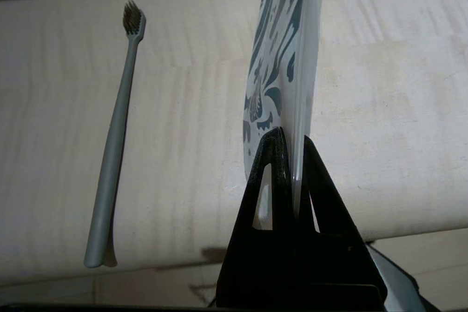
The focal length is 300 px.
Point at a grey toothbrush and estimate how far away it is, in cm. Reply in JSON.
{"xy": [113, 149], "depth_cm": 19.3}
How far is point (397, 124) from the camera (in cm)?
19.9
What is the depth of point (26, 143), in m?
0.200
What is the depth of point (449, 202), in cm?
19.1
